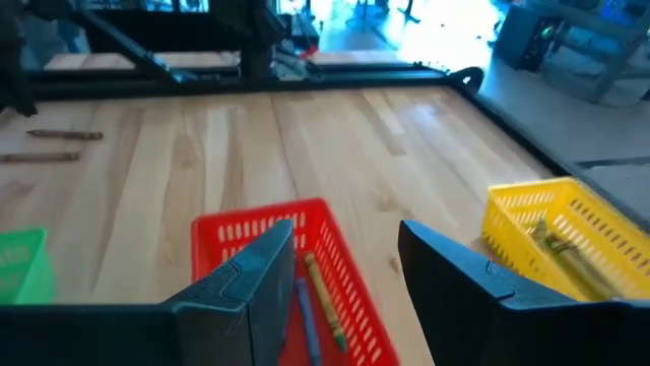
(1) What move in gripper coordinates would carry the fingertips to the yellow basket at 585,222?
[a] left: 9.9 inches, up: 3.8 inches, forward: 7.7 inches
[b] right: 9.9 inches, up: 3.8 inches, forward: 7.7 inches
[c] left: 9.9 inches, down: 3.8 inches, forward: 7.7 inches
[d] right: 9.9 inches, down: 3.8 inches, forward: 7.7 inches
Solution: d
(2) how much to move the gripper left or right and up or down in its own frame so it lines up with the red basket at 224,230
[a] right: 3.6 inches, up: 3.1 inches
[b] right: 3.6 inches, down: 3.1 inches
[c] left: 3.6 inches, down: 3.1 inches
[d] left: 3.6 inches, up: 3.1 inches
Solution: c
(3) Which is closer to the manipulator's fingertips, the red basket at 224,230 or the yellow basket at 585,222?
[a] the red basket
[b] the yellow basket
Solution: a
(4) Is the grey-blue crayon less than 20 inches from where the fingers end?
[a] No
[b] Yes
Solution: b
